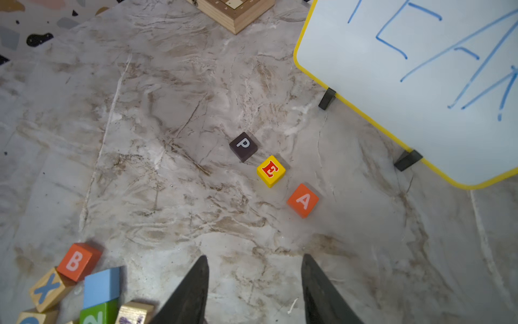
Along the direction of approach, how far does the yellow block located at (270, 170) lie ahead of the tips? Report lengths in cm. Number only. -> 15
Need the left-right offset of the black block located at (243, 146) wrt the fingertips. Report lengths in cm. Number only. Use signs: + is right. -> -2
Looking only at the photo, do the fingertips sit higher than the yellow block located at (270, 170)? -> no
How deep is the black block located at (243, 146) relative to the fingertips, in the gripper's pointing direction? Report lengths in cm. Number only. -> 18
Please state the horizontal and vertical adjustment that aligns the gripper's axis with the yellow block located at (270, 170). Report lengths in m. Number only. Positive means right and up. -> (0.02, -0.03)
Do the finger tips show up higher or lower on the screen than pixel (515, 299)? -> higher
